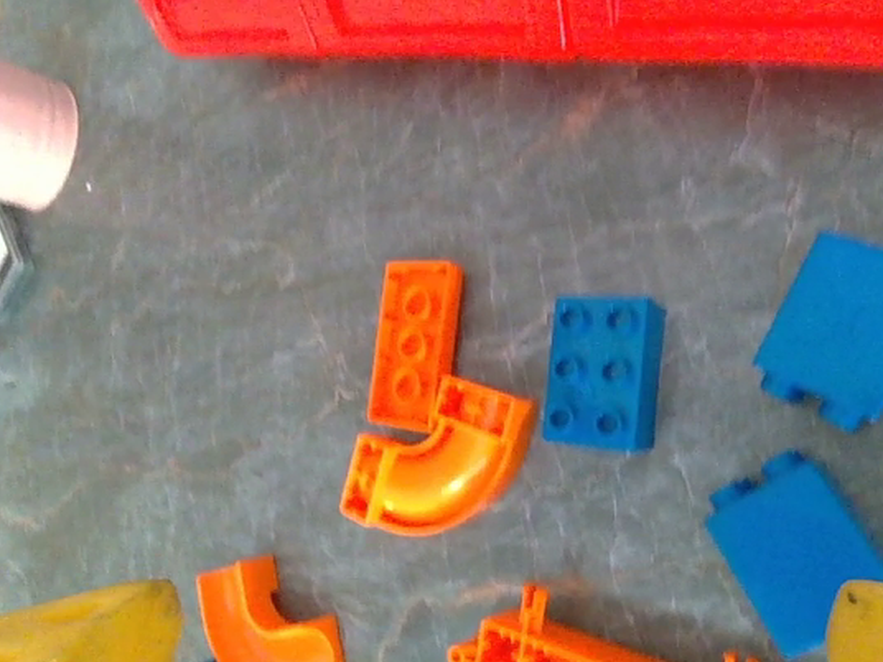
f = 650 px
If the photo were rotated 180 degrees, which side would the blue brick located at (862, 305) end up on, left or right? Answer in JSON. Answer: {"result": "left"}
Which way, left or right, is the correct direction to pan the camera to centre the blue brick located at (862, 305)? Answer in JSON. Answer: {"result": "right"}
